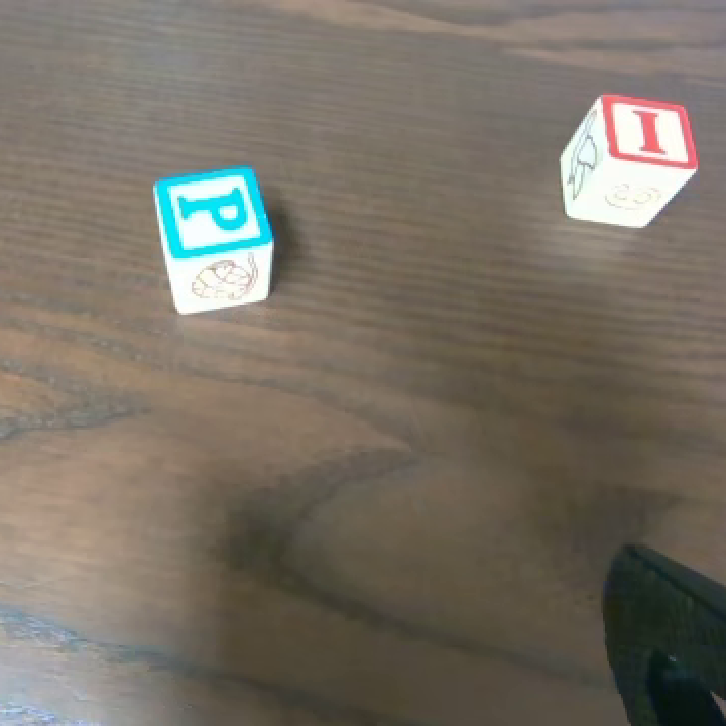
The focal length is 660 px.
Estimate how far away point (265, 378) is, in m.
0.199
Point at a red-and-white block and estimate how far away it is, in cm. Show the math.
Location: (628, 162)
Edge pixels: (564, 153), (694, 170)
Size in pixels = √((694 − 564)² + (170 − 153)²) = 131 px
Real size ≈ 4.3 cm
Depth = focal length × real size ÷ size in pixels = 660 × 4.3 ÷ 131 = 21.7 cm
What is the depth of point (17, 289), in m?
0.206
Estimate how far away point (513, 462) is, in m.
0.192
